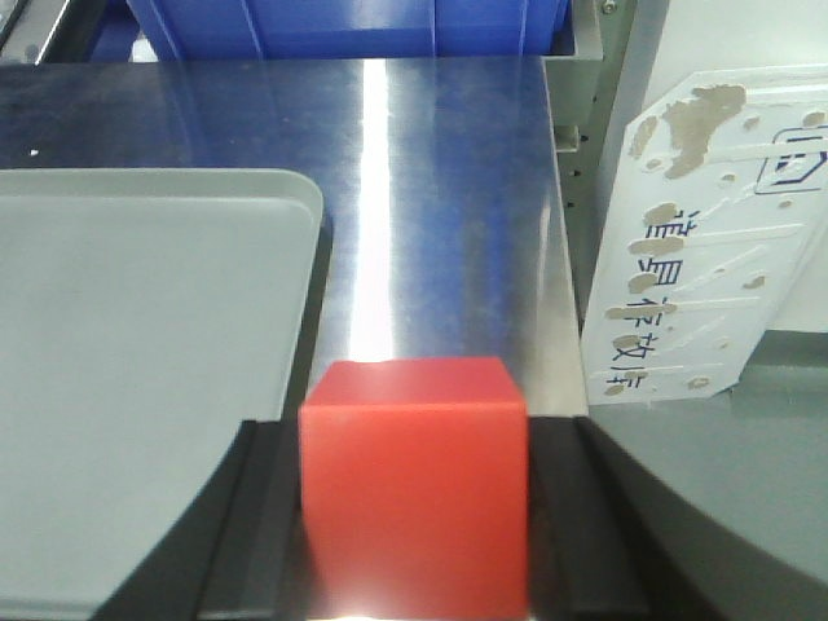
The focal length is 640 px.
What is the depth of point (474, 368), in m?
0.11
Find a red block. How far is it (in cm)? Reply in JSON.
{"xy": [414, 505], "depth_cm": 9.4}
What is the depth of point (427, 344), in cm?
32.4
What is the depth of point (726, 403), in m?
1.13
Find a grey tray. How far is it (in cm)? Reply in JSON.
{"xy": [157, 186], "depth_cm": 38.7}
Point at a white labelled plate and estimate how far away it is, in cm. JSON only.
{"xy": [697, 247], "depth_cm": 87.4}
